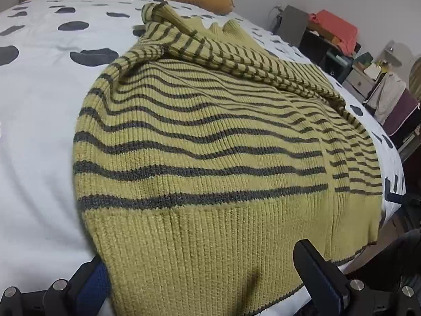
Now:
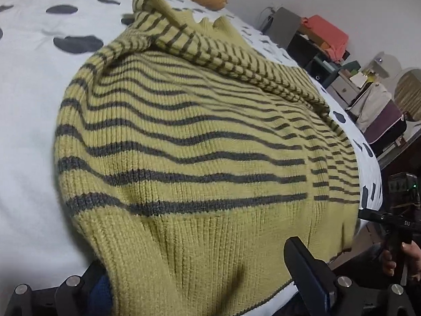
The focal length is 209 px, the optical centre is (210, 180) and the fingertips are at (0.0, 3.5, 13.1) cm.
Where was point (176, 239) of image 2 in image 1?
[197, 229]
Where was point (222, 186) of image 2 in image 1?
[241, 179]
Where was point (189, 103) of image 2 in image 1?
[205, 104]
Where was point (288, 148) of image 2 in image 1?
[305, 141]
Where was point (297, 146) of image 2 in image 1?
[314, 139]
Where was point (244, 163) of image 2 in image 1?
[262, 157]
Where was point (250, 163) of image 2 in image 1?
[268, 156]
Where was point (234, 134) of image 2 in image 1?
[251, 130]
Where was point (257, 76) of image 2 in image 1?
[270, 75]
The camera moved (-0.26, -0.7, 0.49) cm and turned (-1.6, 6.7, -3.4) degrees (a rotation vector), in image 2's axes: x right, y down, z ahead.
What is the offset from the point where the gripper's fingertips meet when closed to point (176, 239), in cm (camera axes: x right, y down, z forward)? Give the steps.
Same point in image 1: (197, 229)
Lens distortion: small
With the camera's turn undone = (197, 229) rotated by (1.6, -6.7, 3.4) degrees = (170, 222)
Parallax in y = 222 - 239 = -17 px
Pixels from centre = 222 - 180 = 42 px
Depth = (focal length * move down - pixels from centre * move ahead) / parallax = (209 * (-0.7) - 42 * 0.49) / (-17) = (-146.3 - 20.58) / (-17) = -166.88 / (-17) = 9.8 cm
Right of the camera = (x - centre x) * depth / focal length = (176 - 210) * 9.8 / 209 = -1.6 cm
Down from the camera = (y - centre y) * depth / focal length = (239 - 180) * 9.8 / 209 = 2.8 cm
From the fingertips = (right, down, depth) - fingertips = (-1.6, 2.8, 9.8) - (0.0, 3.5, 13.1) = (-1.6, -0.7, -3.3) cm
Between the fingers? maybe
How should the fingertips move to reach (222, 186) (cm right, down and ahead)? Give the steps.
Same point in image 1: (241, 179)
Lens distortion: small
With the camera's turn undone = (241, 179) rotated by (1.6, -6.7, 3.4) degrees = (217, 174)
Parallax in y = 174 - 186 = -12 px
Pixels from centre = 174 - 180 = -6 px
Depth = (focal length * move down - pixels from centre * move ahead) / parallax = (209 * (-0.7) - (-6) * 0.49) / (-12) = (-146.3 - (-2.94)) / (-12) = -143.36 / (-12) = 11.9 cm
Right of the camera = (x - centre x) * depth / focal length = (222 - 210) * 11.9 / 209 = 0.7 cm
Down from the camera = (y - centre y) * depth / focal length = (186 - 180) * 11.9 / 209 = 0.3 cm
From the fingertips = (right, down, depth) - fingertips = (0.7, 0.3, 11.9) - (0.0, 3.5, 13.1) = (0.7, -3.2, -1.2) cm
Between the fingers? no
